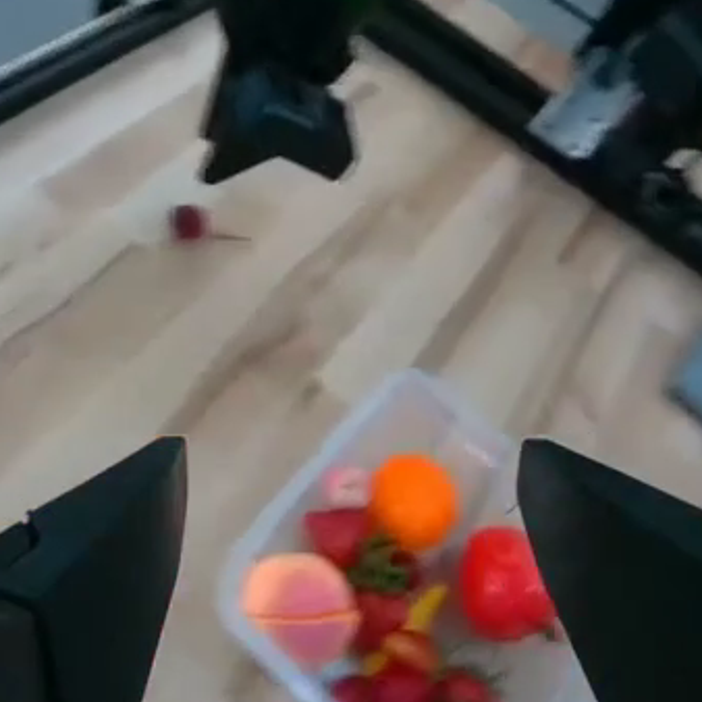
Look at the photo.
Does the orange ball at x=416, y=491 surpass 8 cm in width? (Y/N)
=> N
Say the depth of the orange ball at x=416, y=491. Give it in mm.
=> I'd estimate 358 mm.
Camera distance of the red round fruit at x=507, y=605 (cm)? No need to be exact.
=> 33 cm or so.
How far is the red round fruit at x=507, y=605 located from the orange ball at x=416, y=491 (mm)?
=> The distance is about 71 mm.
